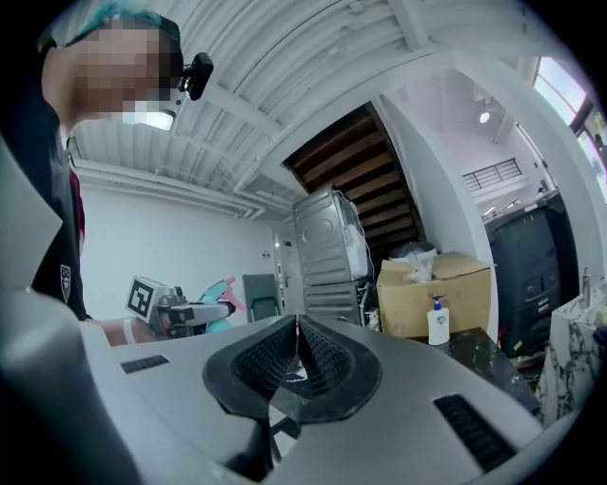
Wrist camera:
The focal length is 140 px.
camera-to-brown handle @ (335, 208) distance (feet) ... no brown handle in this image
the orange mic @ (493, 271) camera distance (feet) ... not in this picture
